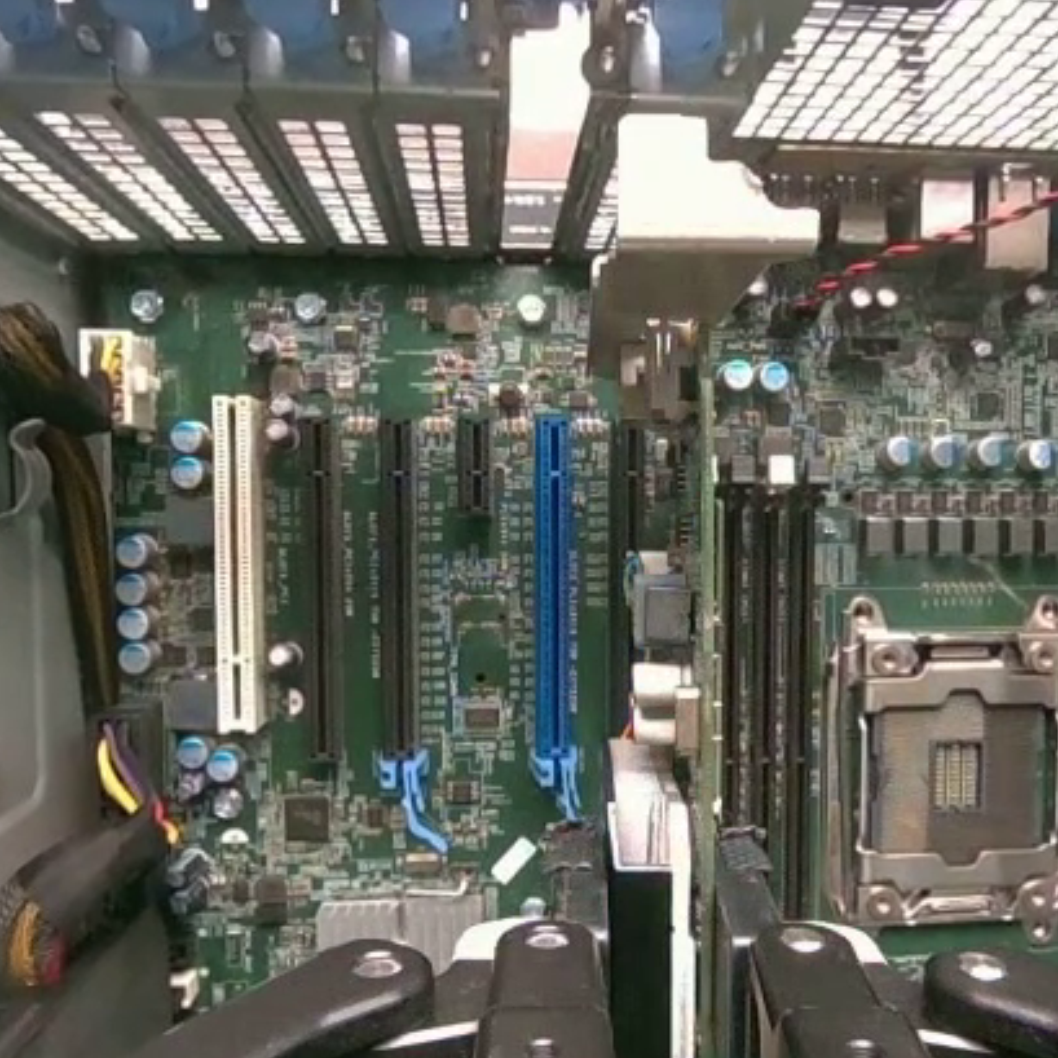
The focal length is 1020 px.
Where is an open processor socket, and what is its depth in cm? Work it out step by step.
Location: (955, 772)
Edge pixels: (953, 632), (953, 922)
Size in the image = 922 - 632 = 290 px
Physical size: about 8.3 cm
Depth = focal length * physical size / size in the image = 1020 * 8.3 / 290 = 29.2 cm
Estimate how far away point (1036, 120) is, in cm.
23.1
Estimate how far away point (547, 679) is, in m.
0.275
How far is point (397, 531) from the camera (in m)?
0.271
